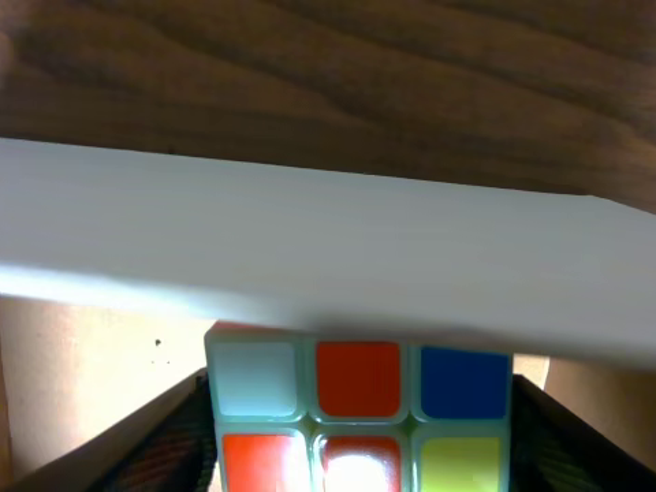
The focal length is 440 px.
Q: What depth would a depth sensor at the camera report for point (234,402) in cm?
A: about 8.2 cm
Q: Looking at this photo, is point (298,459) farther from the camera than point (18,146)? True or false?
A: false
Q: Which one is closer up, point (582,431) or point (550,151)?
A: point (582,431)
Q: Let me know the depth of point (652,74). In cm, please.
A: about 11.2 cm
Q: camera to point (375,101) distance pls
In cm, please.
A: about 12.3 cm
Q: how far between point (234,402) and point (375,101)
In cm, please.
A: about 8.6 cm
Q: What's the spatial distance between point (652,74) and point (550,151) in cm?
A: about 3.3 cm
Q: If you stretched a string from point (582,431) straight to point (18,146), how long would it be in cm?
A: about 15.3 cm
